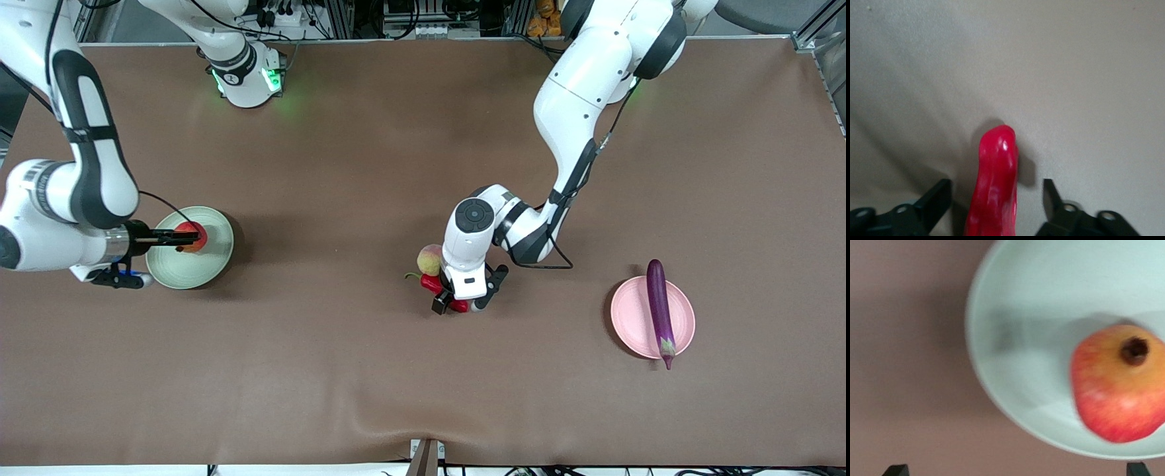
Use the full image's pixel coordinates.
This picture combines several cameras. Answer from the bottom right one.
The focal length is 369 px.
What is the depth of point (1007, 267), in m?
0.249
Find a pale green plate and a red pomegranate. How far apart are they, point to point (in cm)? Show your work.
Pale green plate: at (1136, 250), depth ≈ 24.1 cm
Red pomegranate: at (1125, 383), depth ≈ 22.9 cm
Offset across the image ≈ 8.6 cm
Depth offset = 24.1 − 22.9 = 1.2 cm
Straight-line distance = √(offset across the image² + depth offset²) = √(8.6² + 1.2²) = 8.7 cm
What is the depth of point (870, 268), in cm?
27.7
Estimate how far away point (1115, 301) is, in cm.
26.0
